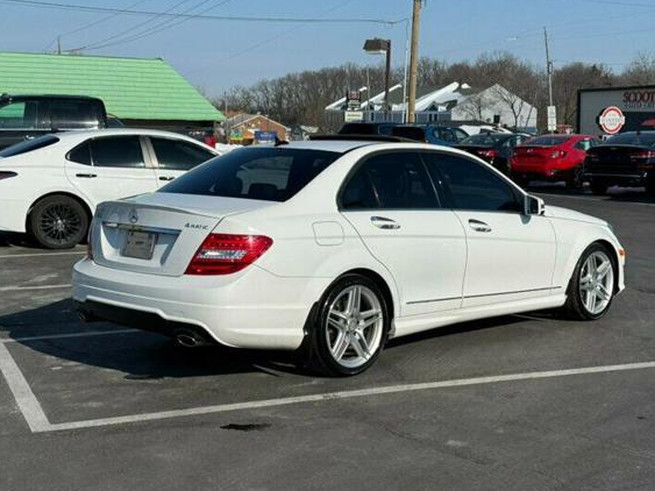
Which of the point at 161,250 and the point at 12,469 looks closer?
the point at 12,469

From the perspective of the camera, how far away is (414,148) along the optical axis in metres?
6.96

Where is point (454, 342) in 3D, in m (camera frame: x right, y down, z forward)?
(0.98, 0.75, 7.31)

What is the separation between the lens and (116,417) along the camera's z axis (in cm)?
533

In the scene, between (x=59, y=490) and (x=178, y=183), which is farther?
(x=178, y=183)

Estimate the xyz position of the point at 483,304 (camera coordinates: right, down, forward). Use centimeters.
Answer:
(118, 45, 714)

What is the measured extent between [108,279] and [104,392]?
0.73 meters

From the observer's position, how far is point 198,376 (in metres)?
6.22

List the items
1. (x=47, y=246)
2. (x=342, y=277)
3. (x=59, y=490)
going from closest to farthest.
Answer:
(x=59, y=490), (x=342, y=277), (x=47, y=246)

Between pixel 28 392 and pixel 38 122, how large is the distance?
11.7 m

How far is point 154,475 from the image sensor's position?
14.7ft

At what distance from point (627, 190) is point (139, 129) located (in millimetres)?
17036

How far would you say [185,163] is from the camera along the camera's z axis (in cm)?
1243

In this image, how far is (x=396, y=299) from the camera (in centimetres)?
644

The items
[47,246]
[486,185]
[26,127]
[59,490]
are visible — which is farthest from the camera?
[26,127]

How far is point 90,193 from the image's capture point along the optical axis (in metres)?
12.0

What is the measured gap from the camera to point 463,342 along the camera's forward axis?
7323 mm

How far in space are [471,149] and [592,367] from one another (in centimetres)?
2084

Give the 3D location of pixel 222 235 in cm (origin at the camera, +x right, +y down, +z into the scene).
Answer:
(-63, -6, 568)

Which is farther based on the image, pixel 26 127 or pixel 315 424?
pixel 26 127

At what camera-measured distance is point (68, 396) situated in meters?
5.73

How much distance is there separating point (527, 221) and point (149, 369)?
3199 millimetres

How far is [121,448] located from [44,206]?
7.67 m
